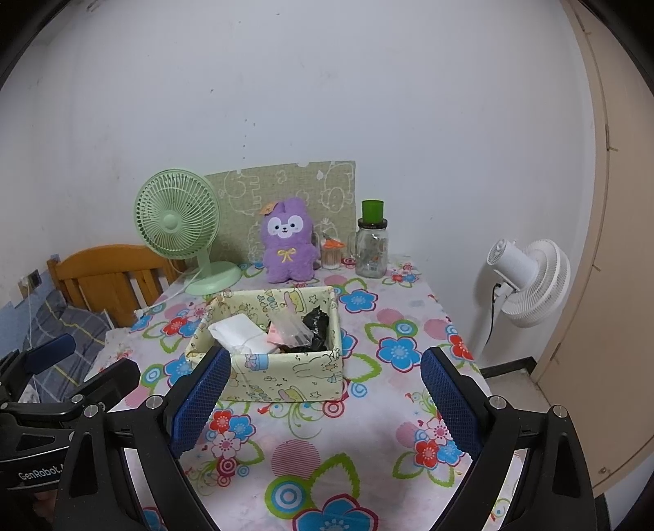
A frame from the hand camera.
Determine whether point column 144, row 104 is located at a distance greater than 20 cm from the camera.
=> Yep.
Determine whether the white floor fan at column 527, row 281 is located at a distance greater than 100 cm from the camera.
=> Nope.
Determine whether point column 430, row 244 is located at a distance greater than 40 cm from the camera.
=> Yep.
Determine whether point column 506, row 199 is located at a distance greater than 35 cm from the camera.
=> Yep.
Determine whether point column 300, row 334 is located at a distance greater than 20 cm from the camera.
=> Yep.
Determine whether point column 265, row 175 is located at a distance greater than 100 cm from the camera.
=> Nope.
